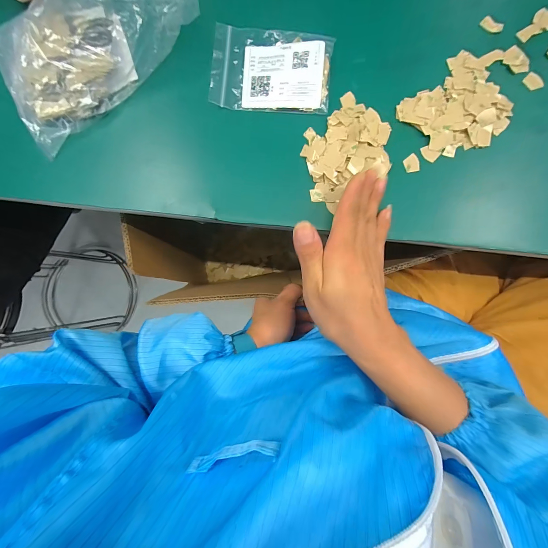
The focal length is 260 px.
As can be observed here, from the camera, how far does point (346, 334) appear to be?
20.5 centimetres

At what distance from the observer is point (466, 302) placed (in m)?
0.371

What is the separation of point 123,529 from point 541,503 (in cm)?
25.3

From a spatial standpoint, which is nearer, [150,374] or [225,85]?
[150,374]

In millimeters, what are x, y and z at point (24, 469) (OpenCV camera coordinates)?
(-114, 89, 120)

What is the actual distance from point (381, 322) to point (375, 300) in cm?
1.7

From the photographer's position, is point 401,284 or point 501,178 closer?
point 401,284

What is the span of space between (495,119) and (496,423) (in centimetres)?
26.8

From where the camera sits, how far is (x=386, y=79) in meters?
0.263

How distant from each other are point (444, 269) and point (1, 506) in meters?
0.468

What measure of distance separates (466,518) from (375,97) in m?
0.337

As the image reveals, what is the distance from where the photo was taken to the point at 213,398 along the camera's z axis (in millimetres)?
196

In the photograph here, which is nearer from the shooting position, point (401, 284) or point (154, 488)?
point (154, 488)

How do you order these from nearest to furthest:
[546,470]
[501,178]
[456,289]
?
[546,470] → [456,289] → [501,178]

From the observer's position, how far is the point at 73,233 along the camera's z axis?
3.409 feet

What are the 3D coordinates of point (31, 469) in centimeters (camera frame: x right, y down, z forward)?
(-11.4, 9.2, 12.3)

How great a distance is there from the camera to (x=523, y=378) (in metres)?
0.325

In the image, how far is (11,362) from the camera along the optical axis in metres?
0.212

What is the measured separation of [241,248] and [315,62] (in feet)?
1.326

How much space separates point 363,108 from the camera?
261 millimetres

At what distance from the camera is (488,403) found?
0.696 ft

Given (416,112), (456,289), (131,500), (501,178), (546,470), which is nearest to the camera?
(131,500)

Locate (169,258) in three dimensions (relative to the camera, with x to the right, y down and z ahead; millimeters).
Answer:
(-177, -26, 446)
